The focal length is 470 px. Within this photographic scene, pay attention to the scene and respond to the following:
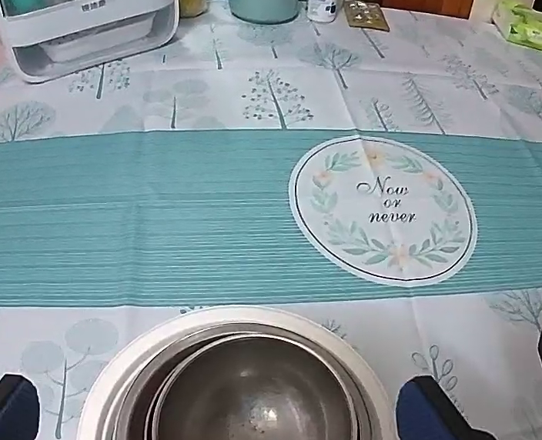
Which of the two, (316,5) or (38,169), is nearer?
(38,169)

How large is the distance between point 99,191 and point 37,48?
25.6 cm

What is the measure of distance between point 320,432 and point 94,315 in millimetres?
219

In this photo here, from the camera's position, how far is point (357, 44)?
27.94 inches

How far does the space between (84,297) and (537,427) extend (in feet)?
1.351

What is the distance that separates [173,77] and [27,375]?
42.7cm

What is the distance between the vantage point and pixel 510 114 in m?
0.635

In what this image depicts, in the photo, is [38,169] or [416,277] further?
[38,169]

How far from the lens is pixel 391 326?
390 mm

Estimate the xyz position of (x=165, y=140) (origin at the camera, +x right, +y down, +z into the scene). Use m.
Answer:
(-0.117, -0.090, 0.519)

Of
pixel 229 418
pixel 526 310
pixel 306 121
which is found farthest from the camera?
pixel 306 121

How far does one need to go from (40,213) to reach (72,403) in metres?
0.207

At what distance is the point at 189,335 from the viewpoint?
343 millimetres

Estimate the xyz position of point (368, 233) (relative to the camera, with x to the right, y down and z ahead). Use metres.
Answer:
(0.095, 0.012, 0.455)

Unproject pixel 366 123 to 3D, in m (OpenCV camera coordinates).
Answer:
(0.120, -0.120, 0.572)

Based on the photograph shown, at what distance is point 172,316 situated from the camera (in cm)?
37.7

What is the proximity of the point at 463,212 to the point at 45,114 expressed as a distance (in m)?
0.511

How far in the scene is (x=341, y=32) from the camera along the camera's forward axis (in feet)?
2.406

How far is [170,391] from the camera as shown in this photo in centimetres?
24.4

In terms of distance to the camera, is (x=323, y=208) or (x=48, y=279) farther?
(x=323, y=208)

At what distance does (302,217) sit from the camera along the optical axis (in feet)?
1.511

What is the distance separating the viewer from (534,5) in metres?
0.884

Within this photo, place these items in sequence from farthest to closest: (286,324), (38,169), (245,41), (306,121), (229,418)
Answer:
(245,41), (306,121), (38,169), (286,324), (229,418)
